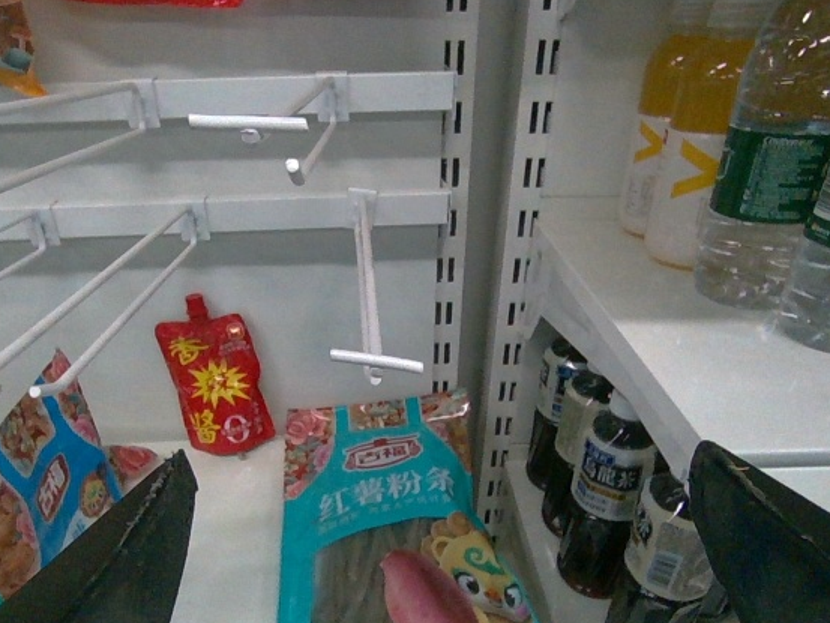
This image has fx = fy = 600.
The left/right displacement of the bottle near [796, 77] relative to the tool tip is 0.225 m right.
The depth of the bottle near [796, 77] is 0.334 m.
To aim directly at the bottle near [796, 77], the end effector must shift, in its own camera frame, up.
